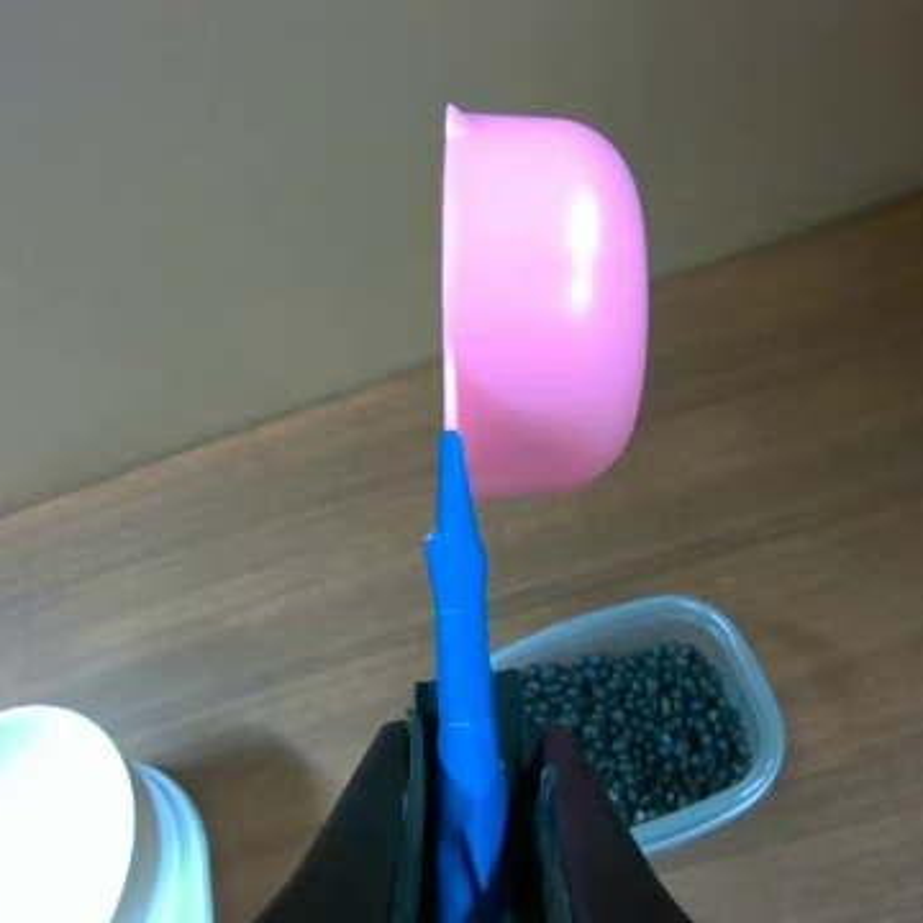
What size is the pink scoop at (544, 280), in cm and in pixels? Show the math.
Physical size: about 6.6 cm
Edge pixels: (544, 119), (544, 490)
Size in the image = 490 - 119 = 371 px
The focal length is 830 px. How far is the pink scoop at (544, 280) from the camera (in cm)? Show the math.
Distance = focal length * physical size / size in the image = 830 * 6.6 / 371 = 14.8 cm
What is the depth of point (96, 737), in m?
0.449
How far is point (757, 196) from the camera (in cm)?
64.3
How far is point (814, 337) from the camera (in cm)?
62.5
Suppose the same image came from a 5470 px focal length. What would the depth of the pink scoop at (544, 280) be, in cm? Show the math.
Distance = focal length * physical size / size in the image = 5470 * 6.6 / 371 = 97.3 cm
